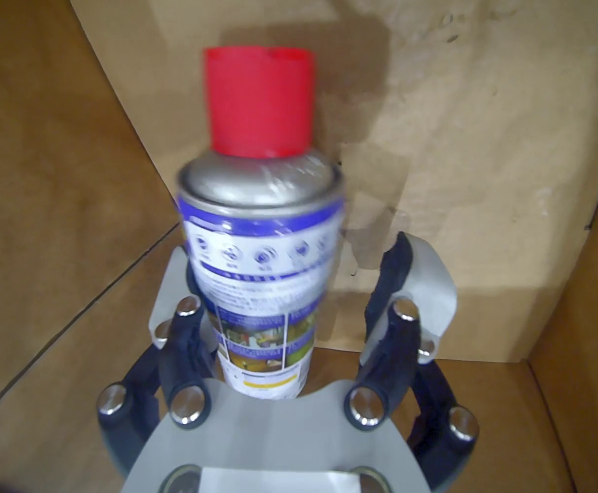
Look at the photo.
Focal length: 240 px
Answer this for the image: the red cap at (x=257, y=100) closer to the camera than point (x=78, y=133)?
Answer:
Yes
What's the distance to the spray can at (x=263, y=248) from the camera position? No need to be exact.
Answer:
7 cm
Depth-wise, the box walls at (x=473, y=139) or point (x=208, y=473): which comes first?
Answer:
Point (x=208, y=473)
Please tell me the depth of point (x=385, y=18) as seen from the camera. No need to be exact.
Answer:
7 cm
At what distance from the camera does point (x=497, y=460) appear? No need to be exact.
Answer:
13 cm
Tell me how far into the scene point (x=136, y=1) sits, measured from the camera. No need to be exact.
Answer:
8 cm
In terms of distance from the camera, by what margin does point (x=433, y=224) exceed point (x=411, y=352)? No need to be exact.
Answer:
5 cm
